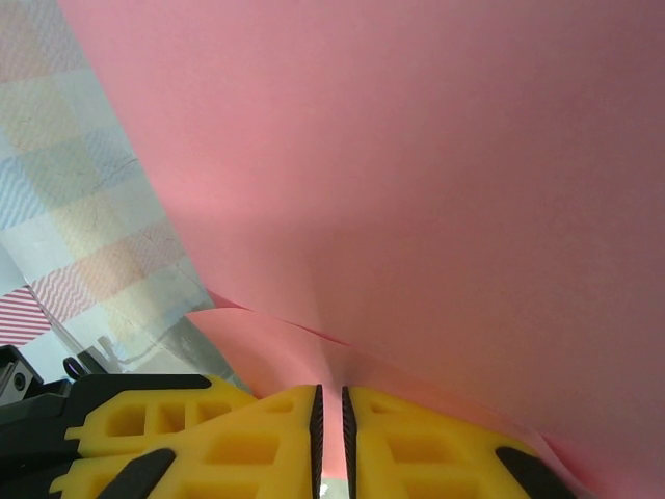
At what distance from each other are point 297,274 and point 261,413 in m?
0.027

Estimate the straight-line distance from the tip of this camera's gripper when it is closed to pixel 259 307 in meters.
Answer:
0.029

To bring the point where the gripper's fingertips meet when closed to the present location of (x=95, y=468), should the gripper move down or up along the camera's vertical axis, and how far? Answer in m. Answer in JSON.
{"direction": "down", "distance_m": 0.019}

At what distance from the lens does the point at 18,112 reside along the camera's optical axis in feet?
0.554

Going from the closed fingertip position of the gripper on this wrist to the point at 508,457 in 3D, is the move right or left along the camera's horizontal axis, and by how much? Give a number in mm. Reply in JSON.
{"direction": "right", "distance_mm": 25}

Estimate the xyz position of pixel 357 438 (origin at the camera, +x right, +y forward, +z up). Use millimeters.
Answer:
(5, 66, -31)

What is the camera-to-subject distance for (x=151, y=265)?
147mm

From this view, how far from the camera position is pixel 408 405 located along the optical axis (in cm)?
7.7

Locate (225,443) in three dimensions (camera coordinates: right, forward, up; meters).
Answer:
(-0.017, 0.069, -0.033)

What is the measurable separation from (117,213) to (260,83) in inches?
4.15

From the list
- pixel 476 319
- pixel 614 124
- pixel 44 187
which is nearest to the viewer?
pixel 614 124

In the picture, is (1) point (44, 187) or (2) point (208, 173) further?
(1) point (44, 187)

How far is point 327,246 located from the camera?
0.233ft

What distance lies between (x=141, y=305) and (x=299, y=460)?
14.9 centimetres

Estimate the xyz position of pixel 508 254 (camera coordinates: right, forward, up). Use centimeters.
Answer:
(2.2, 4.8, 0.0)

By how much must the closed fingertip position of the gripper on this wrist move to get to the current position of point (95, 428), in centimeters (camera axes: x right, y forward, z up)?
(-6.5, 1.7, -1.3)

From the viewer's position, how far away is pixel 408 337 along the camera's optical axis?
69 millimetres

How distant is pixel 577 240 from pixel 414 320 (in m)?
0.029

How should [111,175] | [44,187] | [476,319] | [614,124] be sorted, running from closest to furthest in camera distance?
[614,124] → [476,319] → [111,175] → [44,187]

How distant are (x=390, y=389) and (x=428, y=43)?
62 millimetres

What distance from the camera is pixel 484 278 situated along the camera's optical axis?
52 millimetres

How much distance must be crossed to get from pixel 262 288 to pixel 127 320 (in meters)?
0.163

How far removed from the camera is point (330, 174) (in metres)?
0.062

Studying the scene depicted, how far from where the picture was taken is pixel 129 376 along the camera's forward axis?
0.127 metres

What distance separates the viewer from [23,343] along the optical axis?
0.606 metres

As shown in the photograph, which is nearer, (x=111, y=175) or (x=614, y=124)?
(x=614, y=124)

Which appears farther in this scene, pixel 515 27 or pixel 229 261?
pixel 229 261
